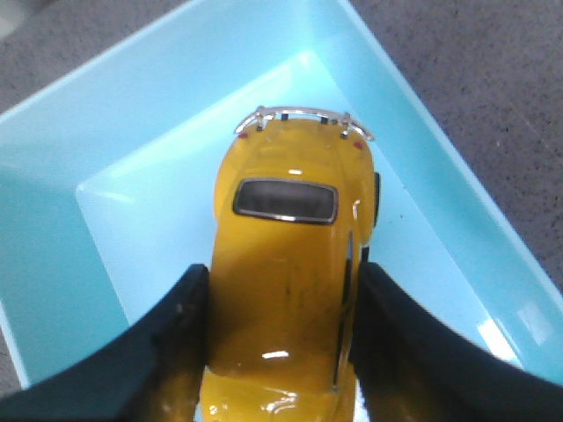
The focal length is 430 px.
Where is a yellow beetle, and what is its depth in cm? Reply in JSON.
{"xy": [290, 265], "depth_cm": 10.2}
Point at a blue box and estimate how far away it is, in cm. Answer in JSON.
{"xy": [106, 229], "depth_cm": 32.0}
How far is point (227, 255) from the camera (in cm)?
10.5
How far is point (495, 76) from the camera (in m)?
0.297
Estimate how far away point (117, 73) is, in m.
0.244
